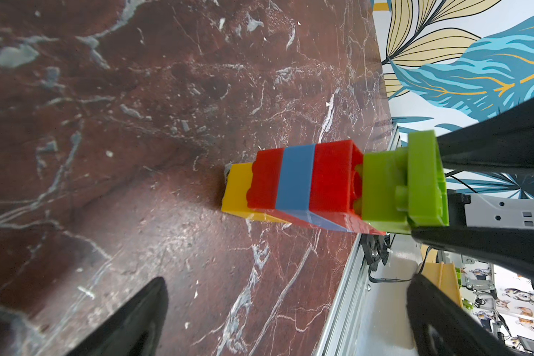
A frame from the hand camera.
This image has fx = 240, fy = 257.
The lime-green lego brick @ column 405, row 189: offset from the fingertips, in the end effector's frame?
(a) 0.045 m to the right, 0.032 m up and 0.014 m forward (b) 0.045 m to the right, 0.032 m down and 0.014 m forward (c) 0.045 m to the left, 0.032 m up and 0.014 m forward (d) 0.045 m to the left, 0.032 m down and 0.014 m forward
(a)
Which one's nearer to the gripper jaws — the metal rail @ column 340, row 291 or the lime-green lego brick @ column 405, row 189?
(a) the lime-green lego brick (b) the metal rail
(a)
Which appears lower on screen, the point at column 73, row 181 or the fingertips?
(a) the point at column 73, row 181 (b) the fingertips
(b)
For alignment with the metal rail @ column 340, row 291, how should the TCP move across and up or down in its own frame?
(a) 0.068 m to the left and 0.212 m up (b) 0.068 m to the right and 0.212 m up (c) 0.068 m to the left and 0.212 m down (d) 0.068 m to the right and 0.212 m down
(d)
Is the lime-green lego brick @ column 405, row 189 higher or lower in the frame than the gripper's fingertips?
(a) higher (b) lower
(a)
